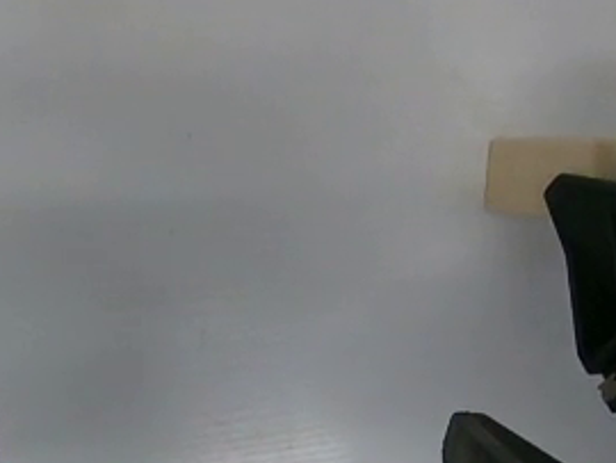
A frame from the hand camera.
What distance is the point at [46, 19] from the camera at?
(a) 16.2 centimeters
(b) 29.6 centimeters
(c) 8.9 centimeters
(b) 29.6 centimeters
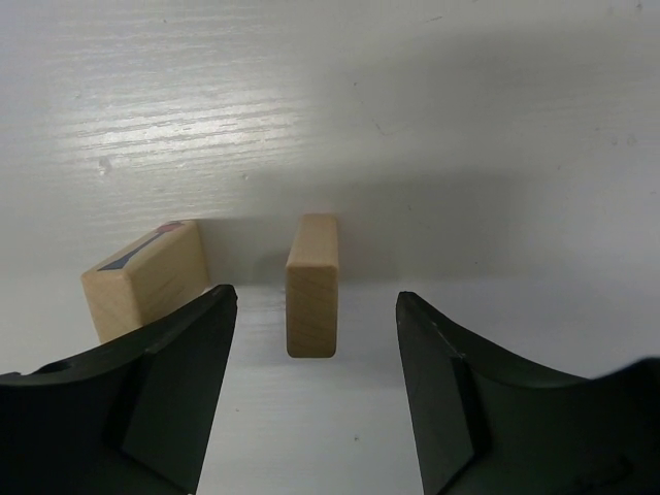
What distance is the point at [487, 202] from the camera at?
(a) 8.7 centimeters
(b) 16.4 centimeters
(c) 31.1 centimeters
(b) 16.4 centimeters
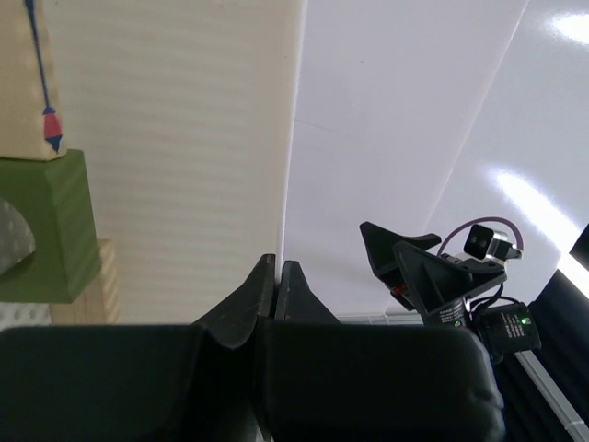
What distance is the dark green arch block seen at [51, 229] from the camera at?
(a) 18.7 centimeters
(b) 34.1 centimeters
(a) 18.7 centimeters
